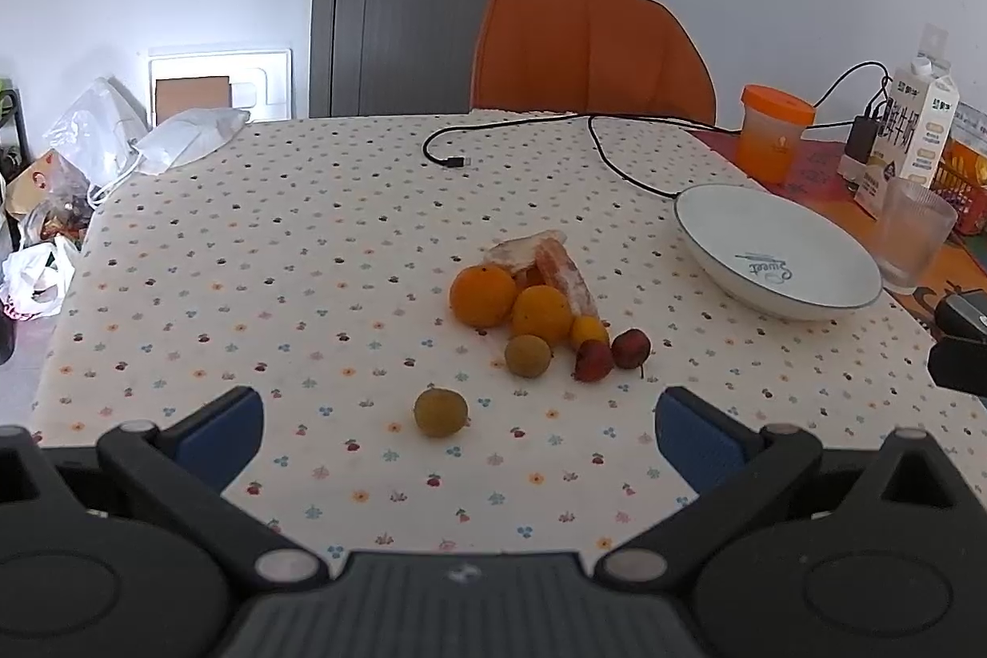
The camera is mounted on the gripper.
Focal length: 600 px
Which fits the blank to make this false, farther from or closer to: 'the orange cup is ___ the camera than the small yellow fruit at (529, 357)'? Return JSON.
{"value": "closer to"}
In standard image coordinates, is the x value of the orange cup greater than half the image width? Return JSON.
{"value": "yes"}
Trading the positions of the small yellow fruit at (529, 357) and the orange cup, which of them, the small yellow fruit at (529, 357) or the orange cup, moves to the left? Return JSON.
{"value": "the orange cup"}
What sign is the white plate at (782, 259)'s horizontal offset from centre if rightward counts as positive, positive or negative? Return JSON.
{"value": "positive"}
If someone denied that the orange cup is farther from the camera than the small yellow fruit at (529, 357), would they be right or wrong? Return JSON.
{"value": "wrong"}
